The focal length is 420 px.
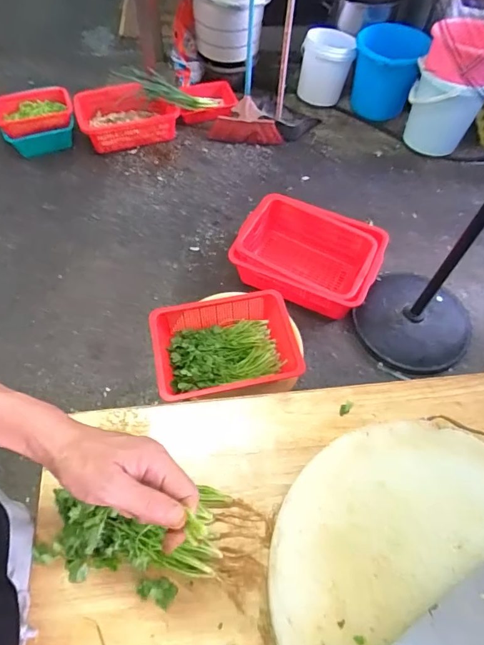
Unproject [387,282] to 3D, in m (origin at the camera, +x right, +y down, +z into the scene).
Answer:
(0.524, -0.143, 1.546)

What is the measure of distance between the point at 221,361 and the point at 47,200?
1.44 meters

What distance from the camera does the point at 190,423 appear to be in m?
0.58

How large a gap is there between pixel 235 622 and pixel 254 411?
0.25 meters

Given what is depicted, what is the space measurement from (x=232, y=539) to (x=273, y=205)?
1347 millimetres

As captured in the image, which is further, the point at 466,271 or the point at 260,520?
the point at 466,271

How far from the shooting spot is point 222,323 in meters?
1.02

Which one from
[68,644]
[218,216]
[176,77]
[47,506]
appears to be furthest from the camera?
[176,77]

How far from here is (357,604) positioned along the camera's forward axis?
44.9 centimetres

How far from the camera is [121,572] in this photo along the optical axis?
19.36 inches

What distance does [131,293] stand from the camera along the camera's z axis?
5.388 ft

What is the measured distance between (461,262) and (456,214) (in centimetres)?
26.2

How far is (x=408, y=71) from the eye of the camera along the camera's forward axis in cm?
183.1

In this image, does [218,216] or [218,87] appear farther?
[218,87]

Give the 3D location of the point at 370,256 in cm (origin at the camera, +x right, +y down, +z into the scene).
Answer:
(46.7, -24.1, 156.7)

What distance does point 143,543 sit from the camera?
0.48m

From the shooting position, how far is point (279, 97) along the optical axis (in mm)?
2108

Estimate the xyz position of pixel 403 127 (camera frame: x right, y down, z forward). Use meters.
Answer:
(0.736, -0.891, 1.975)

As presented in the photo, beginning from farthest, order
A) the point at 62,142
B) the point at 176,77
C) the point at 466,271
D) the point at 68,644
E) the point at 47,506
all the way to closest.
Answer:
the point at 176,77, the point at 62,142, the point at 466,271, the point at 47,506, the point at 68,644

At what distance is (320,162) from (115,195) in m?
0.96

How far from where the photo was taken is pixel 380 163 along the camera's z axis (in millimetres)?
1962

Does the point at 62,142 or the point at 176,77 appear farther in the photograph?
the point at 176,77

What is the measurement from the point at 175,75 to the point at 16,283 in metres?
1.53
